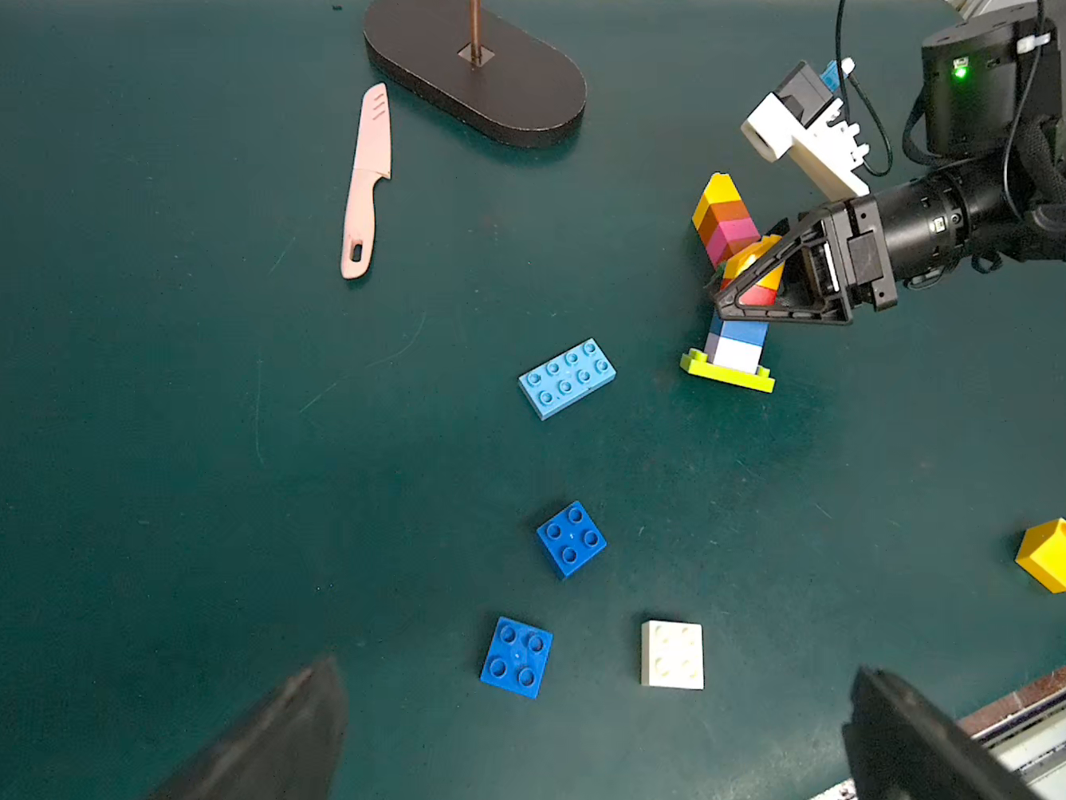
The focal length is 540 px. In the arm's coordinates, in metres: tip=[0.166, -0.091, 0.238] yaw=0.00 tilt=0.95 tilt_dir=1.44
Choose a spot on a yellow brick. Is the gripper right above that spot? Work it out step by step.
Yellow brick: pixel (1060, 554)
Where the gripper would land: (523, 695)
Gap right in the image ~ 0.360 m
Gap up in the image ~ 0.080 m
Image right, in the arm's axes = (cos(yaw), sin(yaw)) = (cos(0.00), sin(0.00)) = (1.000, 0.000)
Image up, in the arm's axes = (-sin(yaw), cos(yaw)) = (0.000, 1.000)
Move = gap right * image right + gap up * image up = 0.360 * (1.000, 0.000) + 0.080 * (0.000, 1.000) = (0.360, 0.080) m
New position = tip + move = (0.166, -0.091) + (0.360, 0.080) = (0.526, -0.011) m
Distance to move = sqrt(0.360**2 + 0.080**2) = 0.369 m
Lined up (within 0.02 m)? 0.369 >= 0.02, so no
